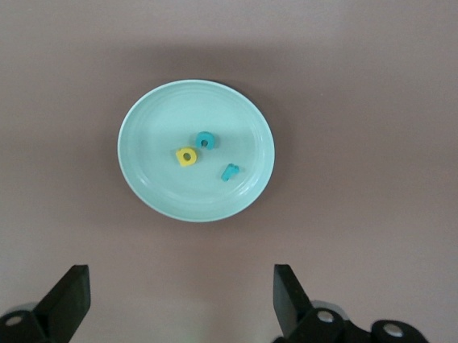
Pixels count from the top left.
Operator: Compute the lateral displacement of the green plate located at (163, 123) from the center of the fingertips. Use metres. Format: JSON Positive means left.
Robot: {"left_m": 0.040}
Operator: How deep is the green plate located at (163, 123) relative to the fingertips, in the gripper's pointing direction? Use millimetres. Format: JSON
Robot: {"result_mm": 240}
